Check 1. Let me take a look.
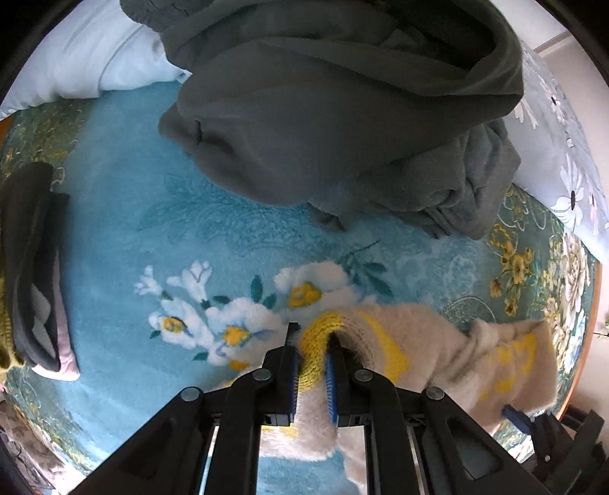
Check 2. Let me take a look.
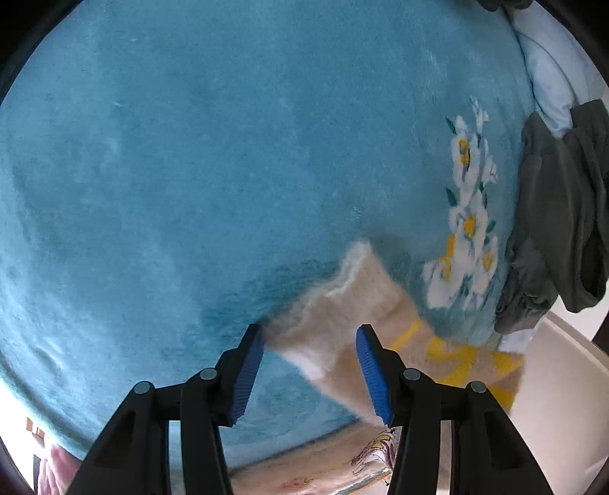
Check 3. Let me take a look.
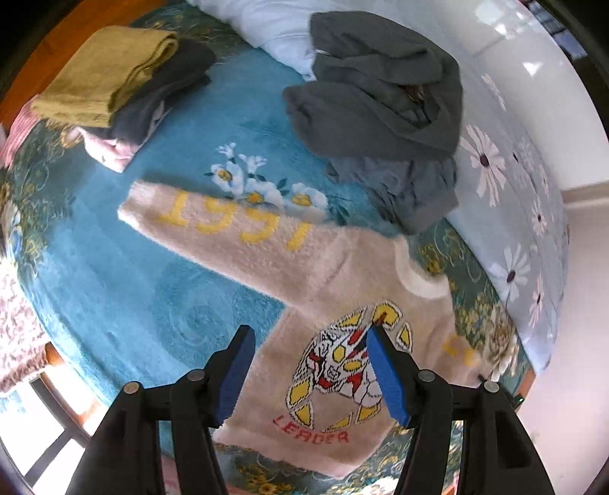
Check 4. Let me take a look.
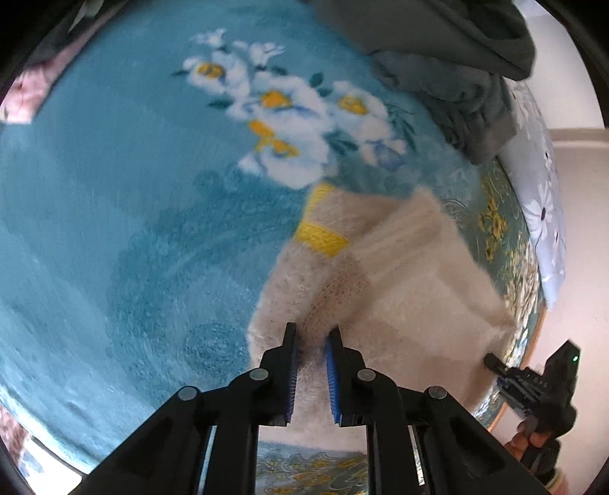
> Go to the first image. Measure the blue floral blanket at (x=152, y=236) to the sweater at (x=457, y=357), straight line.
Around 33.2cm
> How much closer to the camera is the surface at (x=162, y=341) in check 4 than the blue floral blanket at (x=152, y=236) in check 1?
5.2cm
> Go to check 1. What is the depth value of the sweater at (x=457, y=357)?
Around 19.9cm
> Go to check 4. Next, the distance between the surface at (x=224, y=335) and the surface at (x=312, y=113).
Around 17.8cm
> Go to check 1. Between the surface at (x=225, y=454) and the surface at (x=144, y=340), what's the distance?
Around 20.3cm
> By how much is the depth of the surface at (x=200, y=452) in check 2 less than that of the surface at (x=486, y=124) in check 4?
14.3cm
